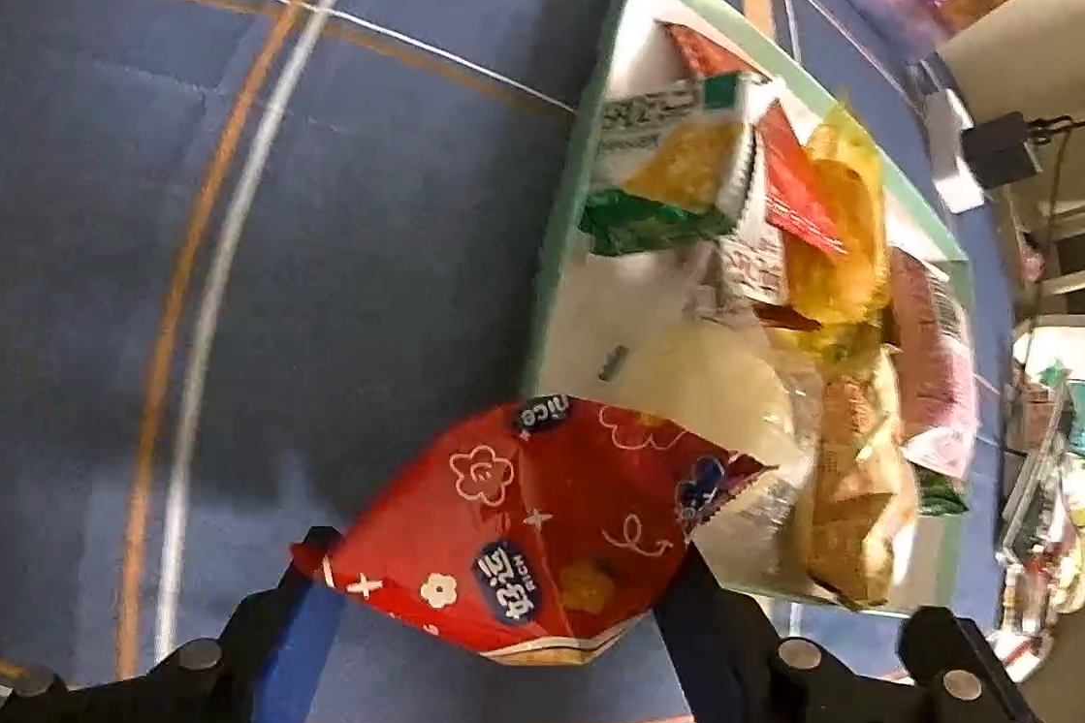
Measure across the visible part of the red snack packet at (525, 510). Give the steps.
Real span ~ 4.8 cm
Endpoints: (465, 647), (575, 399)
Apparent span = sqrt((575 - 465)**2 + (647 - 399)**2) = 271 px
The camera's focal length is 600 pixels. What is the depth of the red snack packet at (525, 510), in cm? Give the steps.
Distance from the camera = focal length * real span / apparent span = 600 * 4.8 / 271 = 10.6 cm
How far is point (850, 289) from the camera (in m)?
0.193
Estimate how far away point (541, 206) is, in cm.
18.7
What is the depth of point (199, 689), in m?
0.066
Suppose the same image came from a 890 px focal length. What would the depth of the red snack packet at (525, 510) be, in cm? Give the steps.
Distance from the camera = focal length * real span / apparent span = 890 * 4.8 / 271 = 15.8 cm
